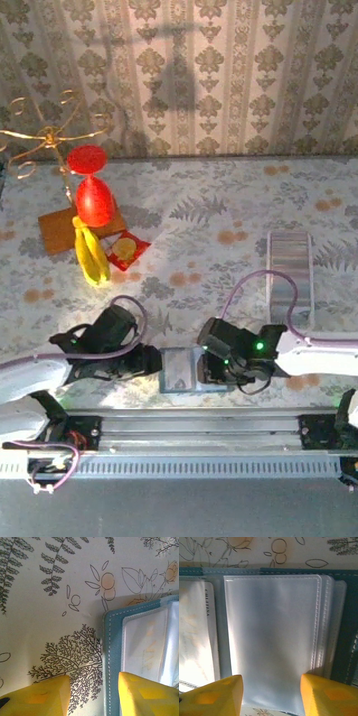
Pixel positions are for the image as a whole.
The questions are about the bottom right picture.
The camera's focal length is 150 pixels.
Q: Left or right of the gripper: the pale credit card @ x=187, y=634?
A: left
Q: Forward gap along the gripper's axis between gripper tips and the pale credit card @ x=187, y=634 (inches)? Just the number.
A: 1.3
